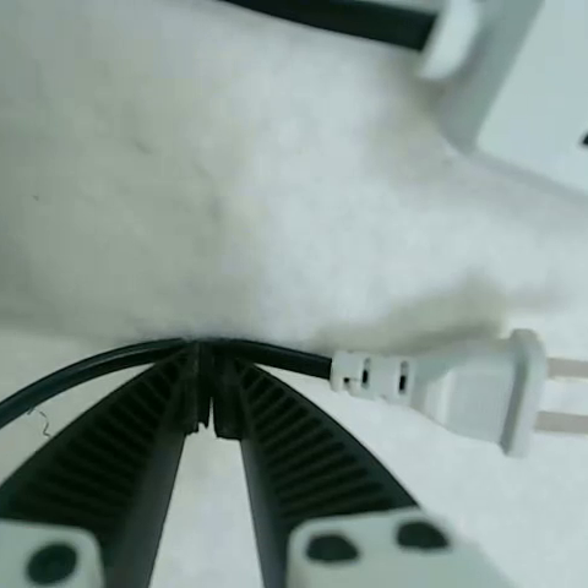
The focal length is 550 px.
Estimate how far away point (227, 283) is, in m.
0.139
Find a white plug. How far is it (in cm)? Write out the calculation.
Position in the image: (480, 388)
Edge pixels: (458, 434), (493, 340)
Apparent size = √((493 - 458)² + (434 - 340)²) = 100 px
Physical size ≈ 2.5 cm
Depth = focal length × physical size / apparent size = 550 × 2.5 / 100 = 13.8 cm
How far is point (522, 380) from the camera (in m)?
0.127
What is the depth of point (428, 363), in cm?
13.5
